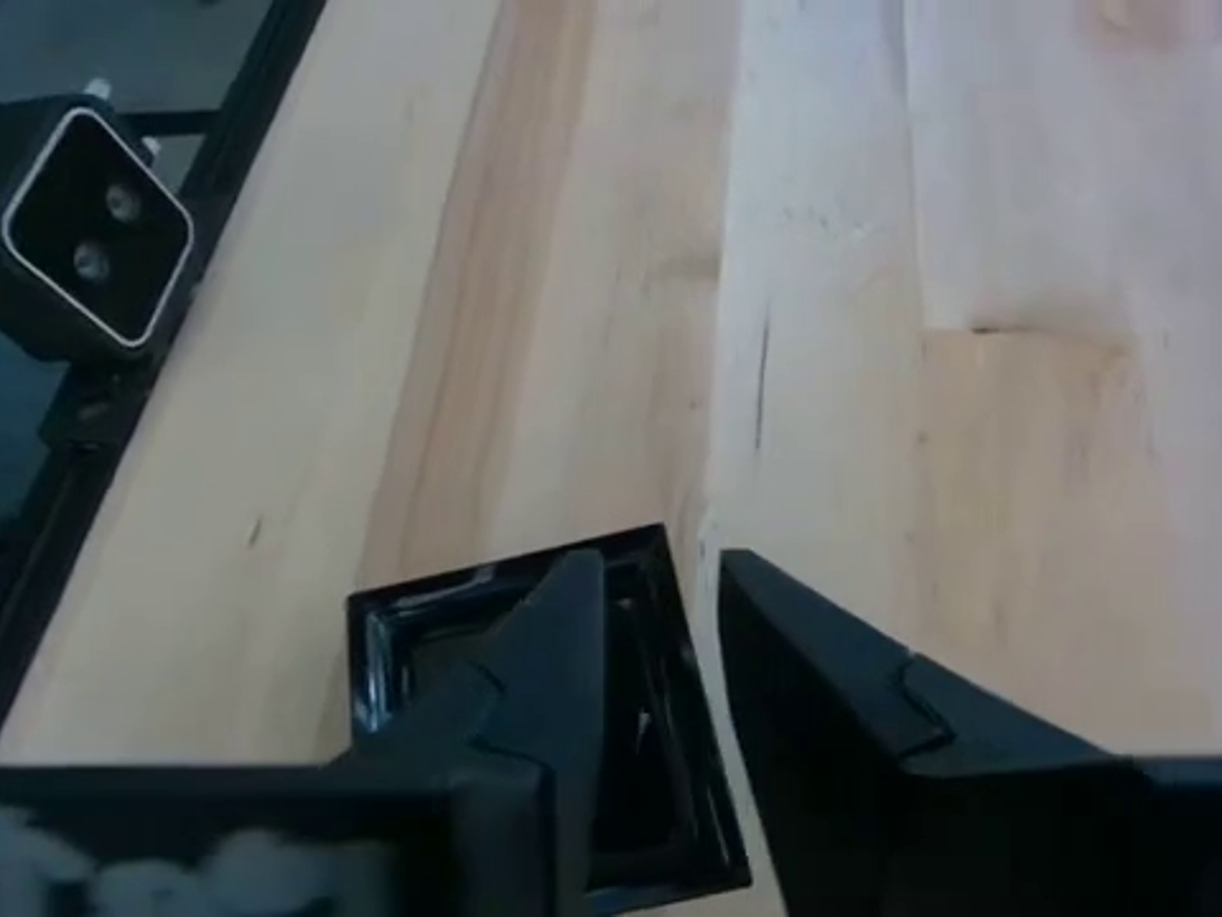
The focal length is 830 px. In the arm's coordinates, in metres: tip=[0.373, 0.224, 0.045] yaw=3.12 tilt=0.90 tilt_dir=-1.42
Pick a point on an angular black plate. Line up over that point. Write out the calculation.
Angular black plate: pixel (668, 849)
Spot straight below the gripper: (708, 677)
Error right in the picture ≈ -0.007 m
Error up in the picture ≈ -0.027 m
Picture right, in the arm's axes = (cos(yaw), sin(yaw)) = (cos(3.12), sin(3.12)) = (-1.000, 0.022)
Picture up, in the arm's axes = (-sin(yaw), cos(yaw)) = (-0.022, -1.000)
Move = error right · picture right + error up · picture up = -0.007 · (-1.000, 0.022) + (-0.027) · (-0.022, -1.000) = (0.008, 0.027) m
Goal = tip + move = (0.373, 0.224) + (0.008, 0.027) = (0.381, 0.251) m
Distance to move = √(0.008² + 0.027²) = 0.028 m
Lined up already (within 0.02 m)? 0.028 ≥ 0.02, so no
